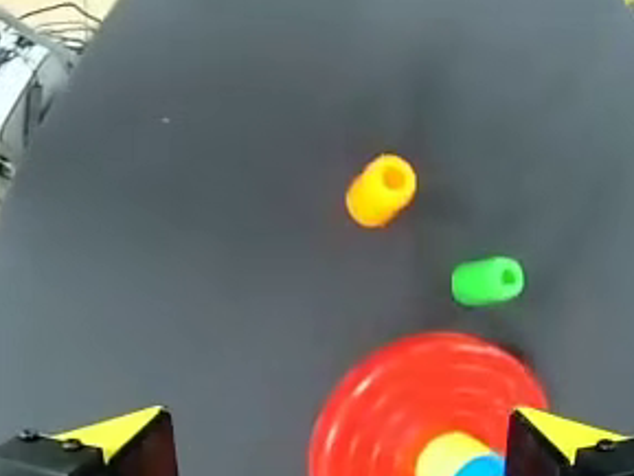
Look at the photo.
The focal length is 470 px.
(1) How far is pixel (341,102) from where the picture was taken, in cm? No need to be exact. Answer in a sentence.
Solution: The camera is 32 cm from pixel (341,102).
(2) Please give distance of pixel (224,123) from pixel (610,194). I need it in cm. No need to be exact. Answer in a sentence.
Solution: My estimate is 32 cm.
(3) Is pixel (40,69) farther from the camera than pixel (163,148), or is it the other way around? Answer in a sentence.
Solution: I'd go with pixel (40,69).
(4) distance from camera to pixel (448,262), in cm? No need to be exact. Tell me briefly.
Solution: Roughly 31 cm from the viewpoint.
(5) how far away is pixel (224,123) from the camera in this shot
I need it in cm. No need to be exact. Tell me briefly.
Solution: Roughly 30 cm from the viewpoint.
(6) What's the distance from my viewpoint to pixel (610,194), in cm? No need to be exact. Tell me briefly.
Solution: 34 cm from the camera.
